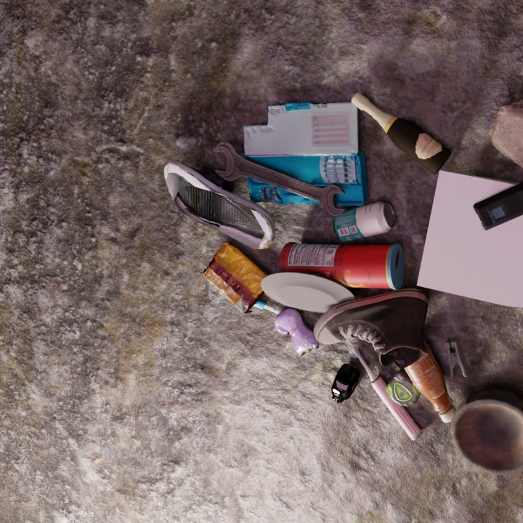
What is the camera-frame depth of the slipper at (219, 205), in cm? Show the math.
Opposite edges: (164, 176), (275, 236)
Actual size across the line of sight ≈ 23.9 cm
Apparent size = √((275 - 164)² + (236 - 176)²) = 126 px
Focal length ≈ 670 px
Depth = focal length × actual size / apparent size = 670 × 23.9 / 126 = 127.1 cm
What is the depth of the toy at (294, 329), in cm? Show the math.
Opposite edges: (281, 311), (309, 350)
Actual size across the line of sight ≈ 9.6 cm
Apparent size = √((309 - 281)² + (350 - 311)²) = 48 px
Depth = focal length × actual size / apparent size = 670 × 9.6 / 48 = 134.0 cm
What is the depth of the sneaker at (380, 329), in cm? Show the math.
Opposite edges: (313, 328), (423, 328)
Actual size across the line of sight ≈ 19.8 cm
Apparent size = 423 - 313 = 110 px
Depth = focal length × actual size / apparent size = 670 × 19.8 / 110 = 120.6 cm
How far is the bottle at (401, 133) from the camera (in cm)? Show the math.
Opposite edges: (353, 94), (443, 164)
Actual size across the line of sight ≈ 18.6 cm
Apparent size = √((443 - 353)² + (164 - 94)²) = 114 px
Depth = focal length × actual size / apparent size = 670 × 18.6 / 114 = 109.3 cm
